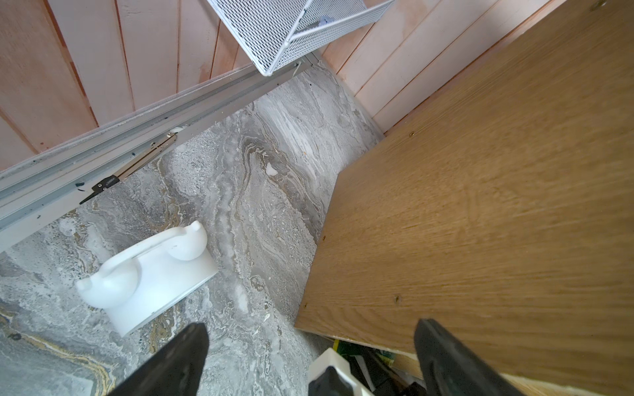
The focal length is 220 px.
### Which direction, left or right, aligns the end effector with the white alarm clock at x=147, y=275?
left

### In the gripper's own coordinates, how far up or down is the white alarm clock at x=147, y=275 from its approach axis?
Down 31 millimetres.

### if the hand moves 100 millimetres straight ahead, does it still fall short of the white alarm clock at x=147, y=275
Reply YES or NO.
NO.

